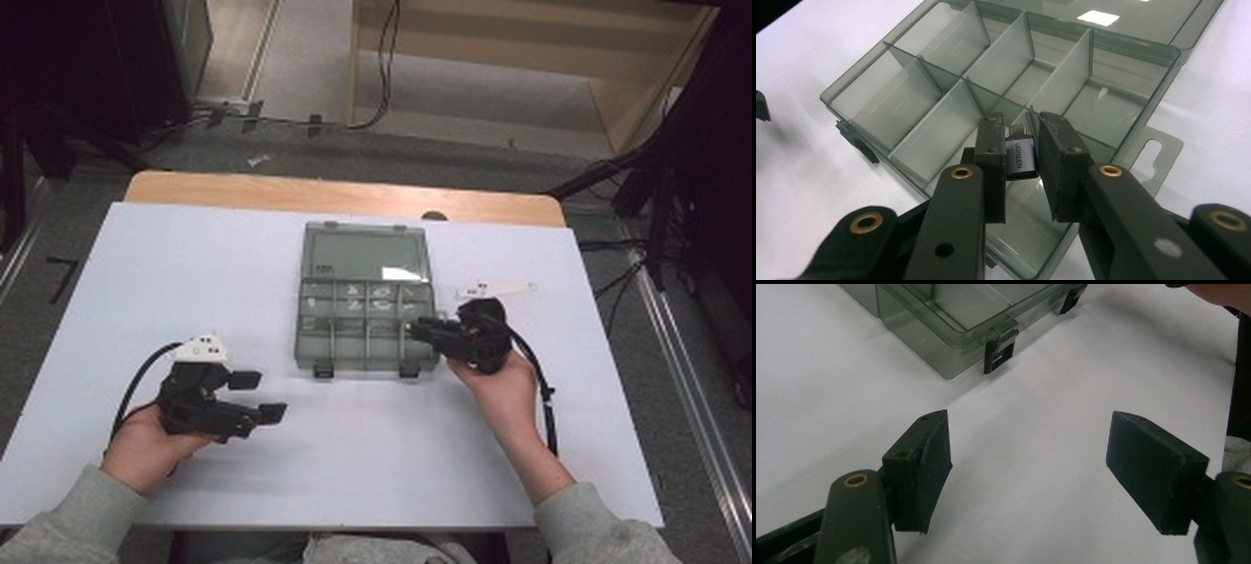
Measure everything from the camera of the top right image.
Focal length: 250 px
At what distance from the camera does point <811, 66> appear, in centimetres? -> Close to 29.5 centimetres.
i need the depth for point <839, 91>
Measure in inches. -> Around 7.4 inches.
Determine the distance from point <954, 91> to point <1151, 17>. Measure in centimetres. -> roughly 16.2 centimetres
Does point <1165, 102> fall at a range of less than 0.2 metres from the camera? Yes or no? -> Yes.
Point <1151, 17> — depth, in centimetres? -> 19.3 centimetres.
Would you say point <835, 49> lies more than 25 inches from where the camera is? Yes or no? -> No.
